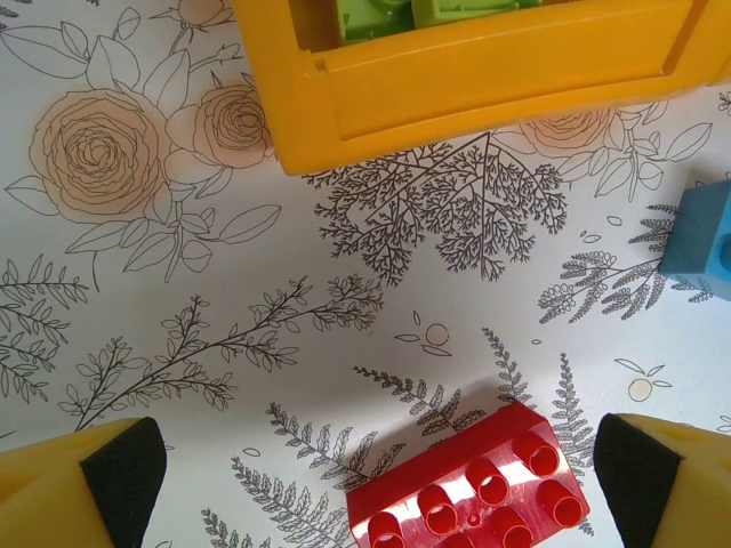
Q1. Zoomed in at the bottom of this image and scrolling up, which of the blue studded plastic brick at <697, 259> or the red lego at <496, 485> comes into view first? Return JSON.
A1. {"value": "the red lego"}

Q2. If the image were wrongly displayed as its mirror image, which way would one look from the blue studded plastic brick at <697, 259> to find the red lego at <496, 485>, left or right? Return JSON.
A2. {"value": "right"}

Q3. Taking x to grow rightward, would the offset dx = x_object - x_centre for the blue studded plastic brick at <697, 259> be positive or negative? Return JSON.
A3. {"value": "positive"}

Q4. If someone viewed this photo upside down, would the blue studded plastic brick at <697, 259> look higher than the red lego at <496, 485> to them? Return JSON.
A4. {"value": "no"}

